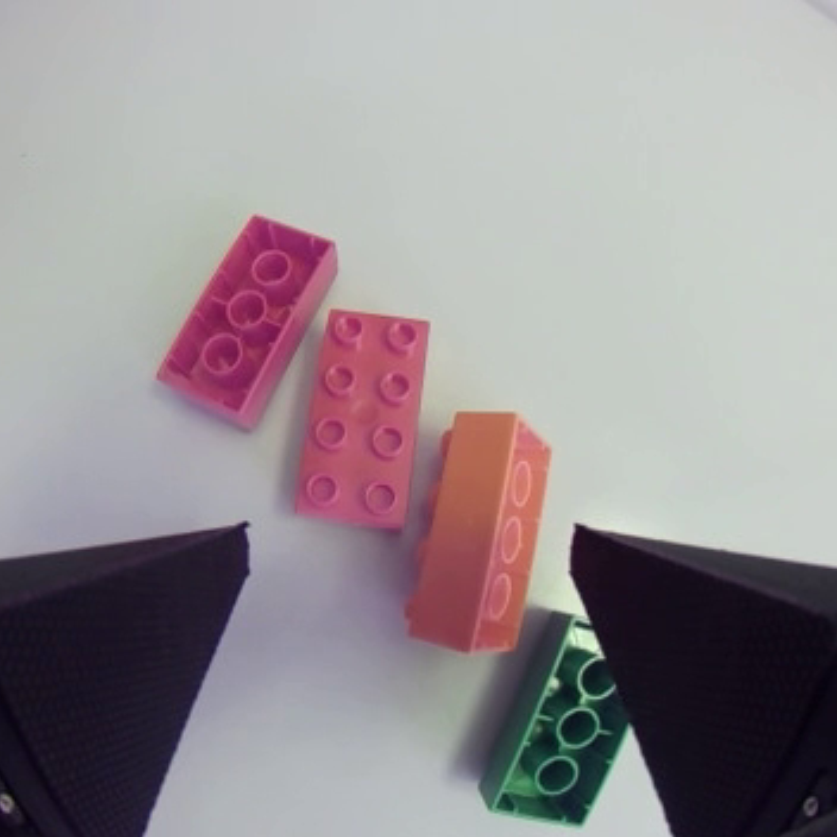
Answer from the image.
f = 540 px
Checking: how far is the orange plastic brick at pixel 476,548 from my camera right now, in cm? Approximately 12.5 cm
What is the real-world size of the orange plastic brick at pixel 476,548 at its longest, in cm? Approximately 5.9 cm
